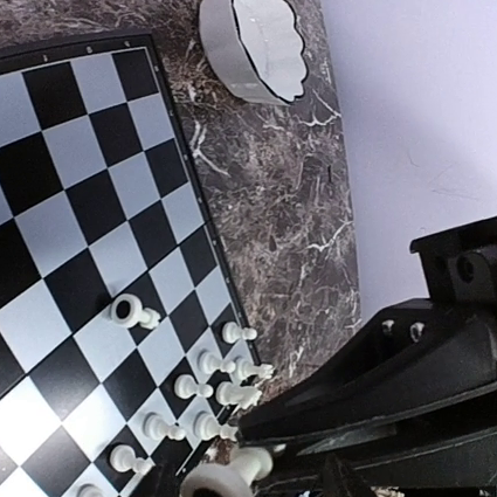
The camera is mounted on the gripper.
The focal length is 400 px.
Q1. does the gripper need to shift right to line up with the board located at column 39, row 195
Options: Yes | No
A1. No

Q2. Which way should you move, and how far in each direction, so you point directly at the white bowl located at column 257, row 20?
Options: right by 0.012 meters / down by 0.174 meters | right by 0.012 meters / up by 0.174 meters
A2. right by 0.012 meters / up by 0.174 meters

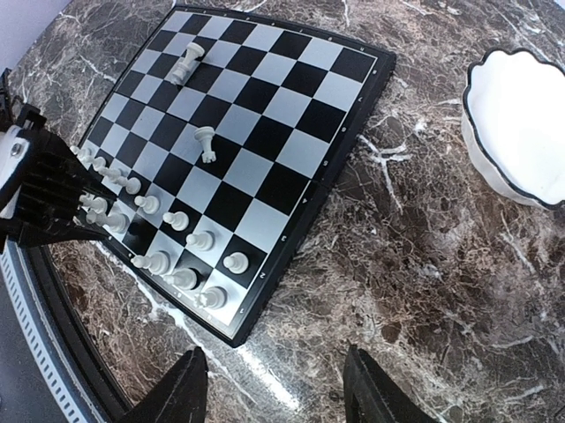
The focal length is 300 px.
Q3. does the gripper need to shift right to line up with the white scalloped bowl located at column 513, row 122
Options: Yes | No
A3. Yes

Q4. Which way should you move, and how far in each direction, so you point directly at the board located at column 287, row 92?
Options: right by 0.010 meters / up by 0.074 meters | right by 0.010 meters / down by 0.074 meters
A4. right by 0.010 meters / up by 0.074 meters

